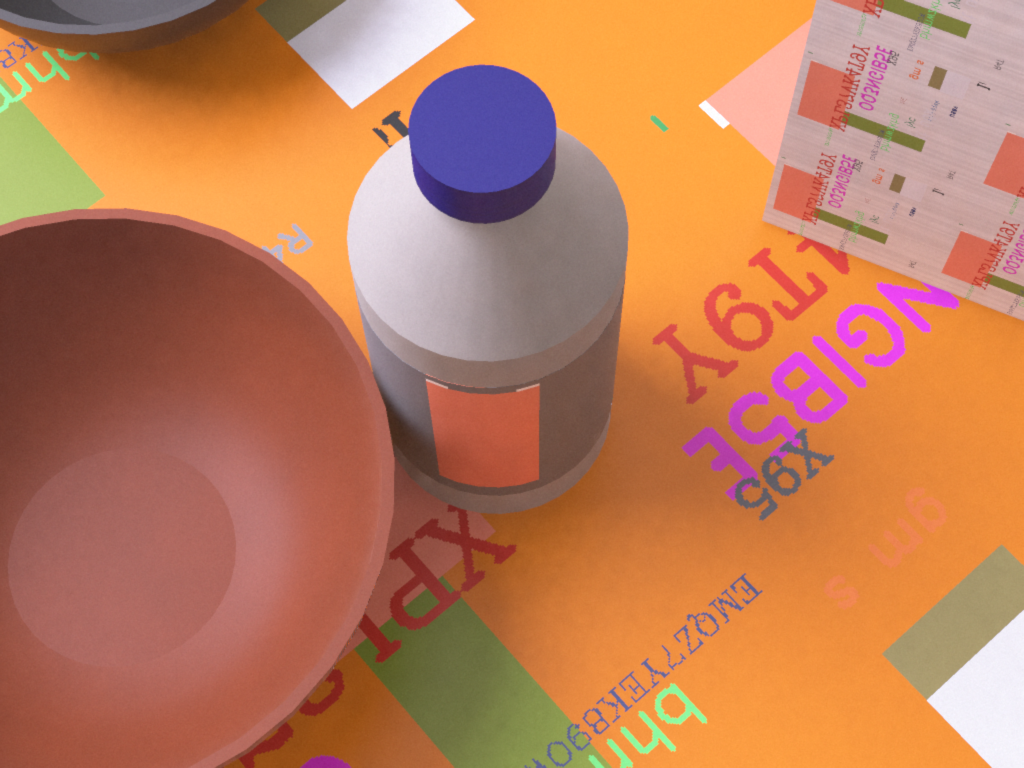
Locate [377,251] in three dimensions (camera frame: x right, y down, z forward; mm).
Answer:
(-29, -29, 384)

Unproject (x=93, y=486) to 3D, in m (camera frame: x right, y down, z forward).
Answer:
(-0.114, 0.028, 0.479)

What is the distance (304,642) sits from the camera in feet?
1.453

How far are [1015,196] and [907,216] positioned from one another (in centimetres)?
3.6

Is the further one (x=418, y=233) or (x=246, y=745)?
(x=246, y=745)

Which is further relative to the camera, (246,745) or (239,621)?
(239,621)

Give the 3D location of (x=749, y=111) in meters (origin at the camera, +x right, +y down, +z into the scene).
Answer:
(0.071, -0.082, 0.527)

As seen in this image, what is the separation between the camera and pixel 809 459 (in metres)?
0.484

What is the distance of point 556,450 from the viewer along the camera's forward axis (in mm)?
446

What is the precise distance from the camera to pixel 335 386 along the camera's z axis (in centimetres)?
45.4

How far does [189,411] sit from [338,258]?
64 mm

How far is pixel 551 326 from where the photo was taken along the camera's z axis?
38.3 cm

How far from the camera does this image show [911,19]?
404 millimetres

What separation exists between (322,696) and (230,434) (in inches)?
3.01

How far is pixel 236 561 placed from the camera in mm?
470

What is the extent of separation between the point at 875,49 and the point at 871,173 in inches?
2.10

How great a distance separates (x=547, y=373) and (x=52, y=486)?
0.521 feet

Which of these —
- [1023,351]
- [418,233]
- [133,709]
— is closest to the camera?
[418,233]

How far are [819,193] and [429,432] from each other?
0.134 m

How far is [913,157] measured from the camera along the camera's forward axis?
451 millimetres

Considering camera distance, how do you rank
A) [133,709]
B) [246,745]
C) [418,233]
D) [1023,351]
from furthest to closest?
[1023,351] → [133,709] → [246,745] → [418,233]

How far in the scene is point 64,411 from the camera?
1.587 ft

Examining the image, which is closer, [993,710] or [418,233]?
[418,233]
